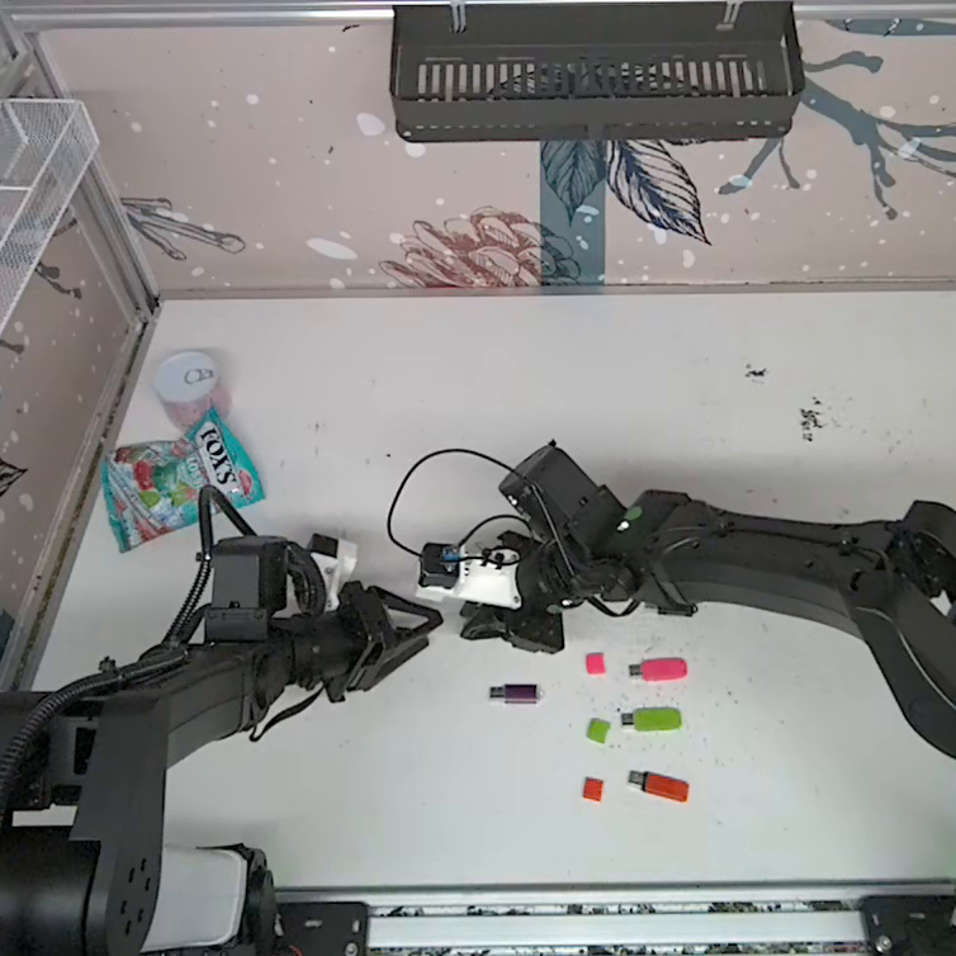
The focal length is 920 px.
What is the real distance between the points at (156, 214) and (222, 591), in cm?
62.1
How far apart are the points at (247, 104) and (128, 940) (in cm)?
86.3
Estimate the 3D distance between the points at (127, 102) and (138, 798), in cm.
84.9
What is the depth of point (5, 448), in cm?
98.0
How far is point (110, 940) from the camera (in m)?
0.427
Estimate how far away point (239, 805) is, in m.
0.822
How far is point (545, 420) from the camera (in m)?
1.097
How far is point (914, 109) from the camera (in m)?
1.082
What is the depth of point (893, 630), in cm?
50.0
